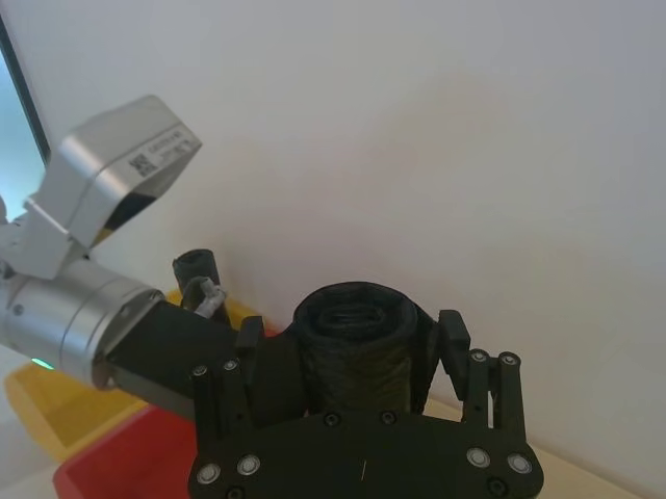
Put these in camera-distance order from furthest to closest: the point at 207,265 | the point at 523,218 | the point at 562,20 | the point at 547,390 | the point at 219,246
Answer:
the point at 219,246, the point at 207,265, the point at 547,390, the point at 523,218, the point at 562,20

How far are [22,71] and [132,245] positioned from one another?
0.39 metres

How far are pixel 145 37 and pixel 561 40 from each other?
44.8 centimetres

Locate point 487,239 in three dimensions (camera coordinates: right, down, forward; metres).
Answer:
(0.108, -0.007, 0.288)

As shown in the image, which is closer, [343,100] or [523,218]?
[523,218]

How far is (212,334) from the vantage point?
0.672 ft

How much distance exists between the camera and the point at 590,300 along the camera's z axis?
25.7 centimetres

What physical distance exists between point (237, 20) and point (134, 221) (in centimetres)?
42.2

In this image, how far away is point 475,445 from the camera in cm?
10.1

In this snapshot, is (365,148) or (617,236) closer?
(617,236)

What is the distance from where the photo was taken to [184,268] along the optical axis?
45.5 centimetres

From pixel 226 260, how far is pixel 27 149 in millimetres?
587

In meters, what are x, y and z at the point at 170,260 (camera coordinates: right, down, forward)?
(-0.259, 0.018, 0.642)

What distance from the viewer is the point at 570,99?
8.93 inches

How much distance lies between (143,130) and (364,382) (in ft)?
0.38

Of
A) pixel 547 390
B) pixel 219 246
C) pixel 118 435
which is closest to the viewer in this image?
pixel 547 390

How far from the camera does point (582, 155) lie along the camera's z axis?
0.765 ft

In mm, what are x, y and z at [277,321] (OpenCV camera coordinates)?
(-71, 90, 509)

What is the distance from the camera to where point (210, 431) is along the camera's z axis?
0.404 feet

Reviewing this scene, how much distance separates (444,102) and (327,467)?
0.802ft

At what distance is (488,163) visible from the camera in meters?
0.27

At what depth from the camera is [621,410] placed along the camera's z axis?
0.27 meters

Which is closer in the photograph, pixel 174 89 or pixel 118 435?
pixel 118 435
